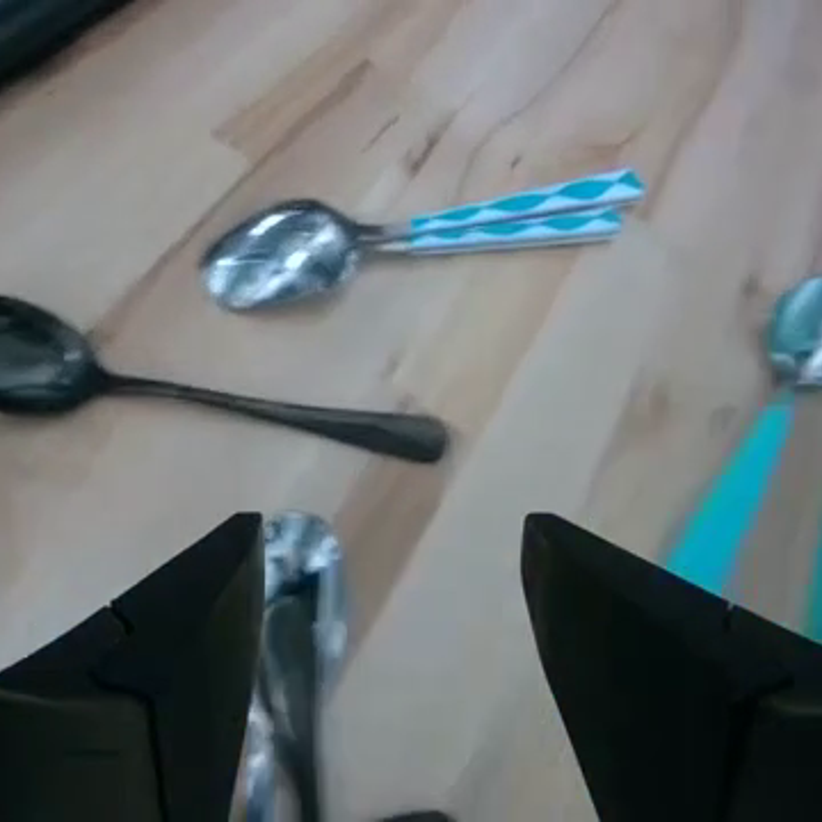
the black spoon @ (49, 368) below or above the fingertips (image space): Above.
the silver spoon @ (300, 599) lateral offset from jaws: Left: 1.8 cm.
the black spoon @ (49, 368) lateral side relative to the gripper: Left.
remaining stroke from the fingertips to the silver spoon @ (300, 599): 8.0 cm.
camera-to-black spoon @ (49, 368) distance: 22.3 cm.
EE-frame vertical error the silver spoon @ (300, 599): Down: 6.3 cm.
